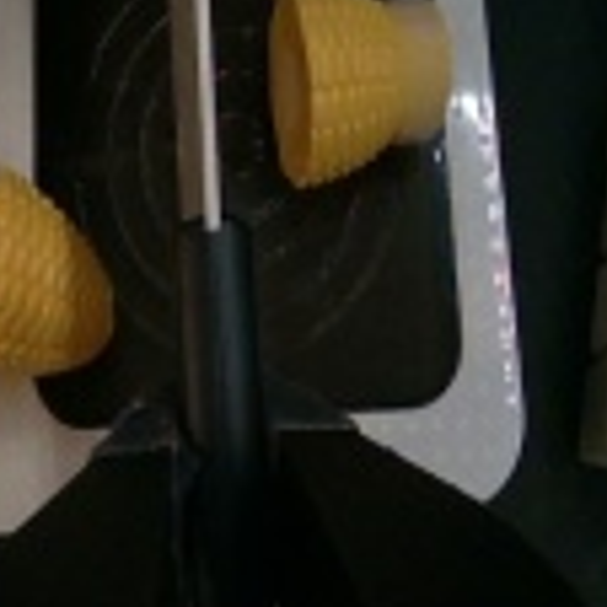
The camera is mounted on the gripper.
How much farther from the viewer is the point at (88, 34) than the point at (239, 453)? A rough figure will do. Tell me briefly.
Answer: Depth difference is 13 cm.
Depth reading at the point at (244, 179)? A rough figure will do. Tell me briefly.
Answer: Somewhere near 24 cm.
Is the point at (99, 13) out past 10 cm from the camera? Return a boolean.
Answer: True
